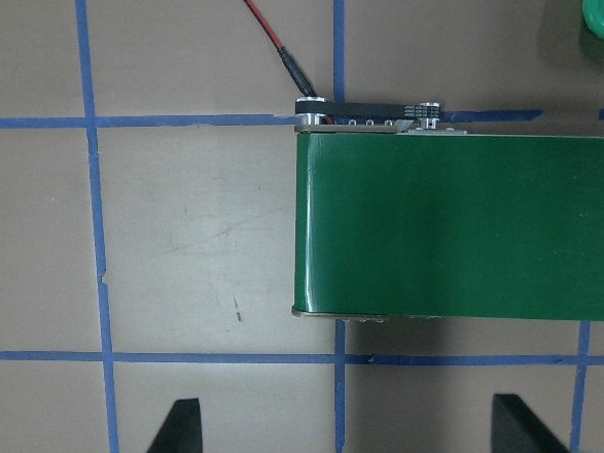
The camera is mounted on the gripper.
What's the camera's distance to the spot at (x=371, y=206) in centimeters? No need to be exact. Reply in plain English.
The camera sees the spot at (x=371, y=206) at a depth of 39 centimetres.

Need depth of the spot at (x=564, y=127) from the camera. In centimeters, please. No need to be exact. Reply in plain English.
Relative to the camera, the spot at (x=564, y=127) sits at a depth of 44 centimetres.

What's the camera depth reading for the spot at (x=288, y=302) in centimeters? No need to be exact. Reply in plain English.
From the viewpoint of this photo, the spot at (x=288, y=302) is 48 centimetres away.

Work out how far the spot at (x=51, y=334) is from the camera's viewpoint. In centimeters, please. No need to be exact. Reply in plain English.
The range from the camera to the spot at (x=51, y=334) is 49 centimetres.

distance from the spot at (x=399, y=143) to the spot at (x=564, y=127) in centimeters? No need to be exact. Reply in plain English.
The real-world distance between the spot at (x=399, y=143) and the spot at (x=564, y=127) is approximately 18 centimetres.

How far does the camera sit from the spot at (x=15, y=412) in centimeters? No need to be exact. Reply in plain English.
In camera coordinates, the spot at (x=15, y=412) has a depth of 51 centimetres.

What's the depth to the spot at (x=93, y=27) in centimeters? No need to be exact. Reply in plain English.
The spot at (x=93, y=27) appears at a camera distance of 45 centimetres.

